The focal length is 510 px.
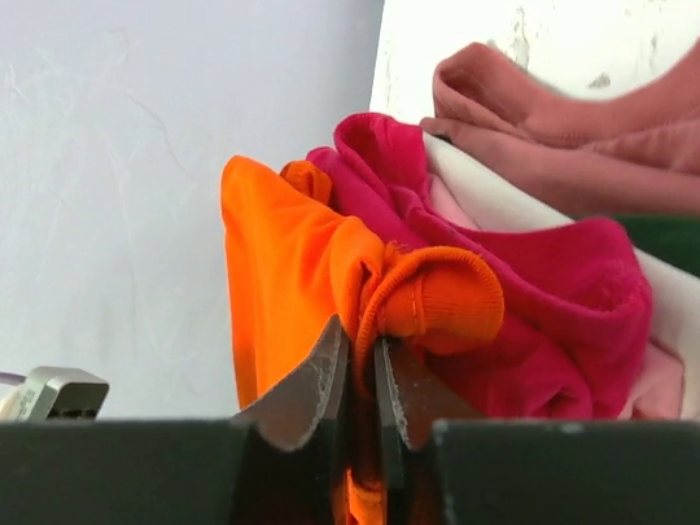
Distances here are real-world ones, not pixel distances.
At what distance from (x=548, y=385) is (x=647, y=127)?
113 millimetres

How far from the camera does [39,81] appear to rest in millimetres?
443

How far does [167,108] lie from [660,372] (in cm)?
46.8

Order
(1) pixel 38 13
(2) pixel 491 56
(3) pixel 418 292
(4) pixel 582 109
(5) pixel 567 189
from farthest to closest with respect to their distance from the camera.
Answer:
(1) pixel 38 13, (2) pixel 491 56, (4) pixel 582 109, (5) pixel 567 189, (3) pixel 418 292

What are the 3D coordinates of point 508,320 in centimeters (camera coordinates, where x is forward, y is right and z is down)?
(14.5, 4.6, 1.7)

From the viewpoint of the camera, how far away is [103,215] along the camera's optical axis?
1.614 ft

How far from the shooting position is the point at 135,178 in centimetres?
49.0

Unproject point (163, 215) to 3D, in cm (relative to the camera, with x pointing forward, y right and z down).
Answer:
(50.8, -18.4, -4.6)

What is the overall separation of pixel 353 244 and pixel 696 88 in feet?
0.413

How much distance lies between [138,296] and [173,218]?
8.9cm

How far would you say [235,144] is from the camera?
1.664 ft

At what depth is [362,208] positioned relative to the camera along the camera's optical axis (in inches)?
8.81

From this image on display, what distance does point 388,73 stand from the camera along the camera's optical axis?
437mm

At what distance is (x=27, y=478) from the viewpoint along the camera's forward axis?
3.3 cm

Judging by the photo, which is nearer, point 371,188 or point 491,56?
point 371,188

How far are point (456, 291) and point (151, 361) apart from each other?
50.2 cm

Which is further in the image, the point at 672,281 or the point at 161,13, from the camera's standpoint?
the point at 161,13

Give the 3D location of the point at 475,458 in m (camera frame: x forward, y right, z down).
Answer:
(0.033, 0.008, 0.013)

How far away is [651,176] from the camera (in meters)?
0.165

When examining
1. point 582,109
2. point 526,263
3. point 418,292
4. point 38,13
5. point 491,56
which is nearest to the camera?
point 418,292

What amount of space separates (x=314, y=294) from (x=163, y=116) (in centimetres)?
38.5

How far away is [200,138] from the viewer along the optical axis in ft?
1.627

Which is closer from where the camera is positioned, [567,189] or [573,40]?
[567,189]
